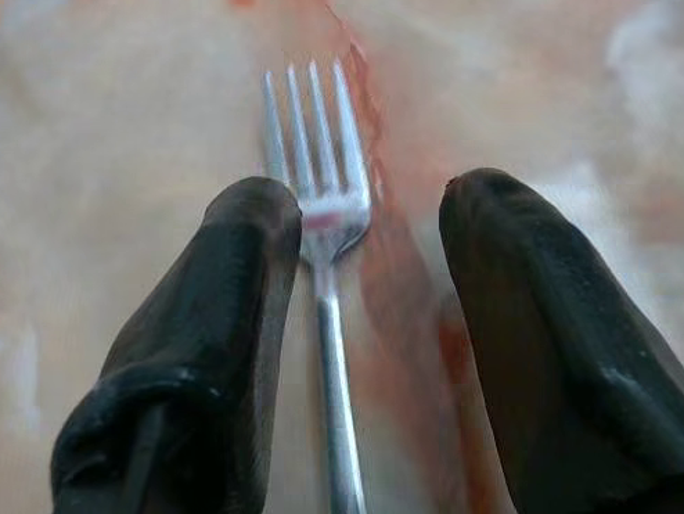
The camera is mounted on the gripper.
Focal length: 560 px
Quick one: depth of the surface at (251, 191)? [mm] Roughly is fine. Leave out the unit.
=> 103
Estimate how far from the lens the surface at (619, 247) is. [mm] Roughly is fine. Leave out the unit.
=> 119
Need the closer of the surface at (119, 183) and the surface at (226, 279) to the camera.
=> surface at (226, 279)
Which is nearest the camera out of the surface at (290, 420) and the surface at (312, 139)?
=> surface at (290, 420)
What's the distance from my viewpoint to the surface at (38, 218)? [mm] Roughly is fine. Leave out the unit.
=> 149
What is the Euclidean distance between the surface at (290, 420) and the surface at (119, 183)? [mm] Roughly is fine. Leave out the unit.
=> 85
